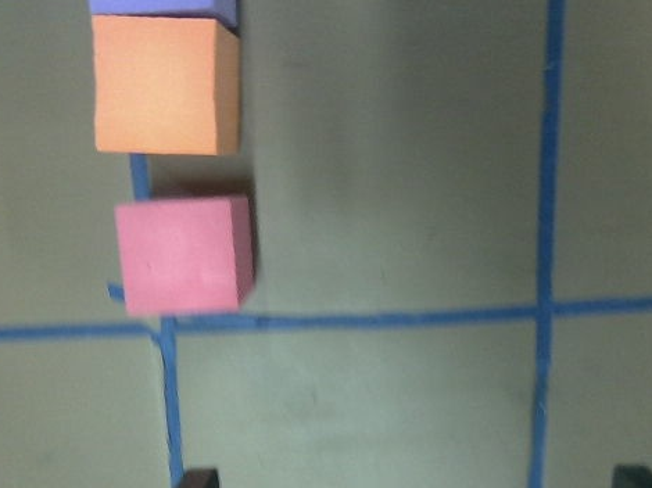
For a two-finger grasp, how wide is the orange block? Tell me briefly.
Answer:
Around 79 millimeters, I'd say.
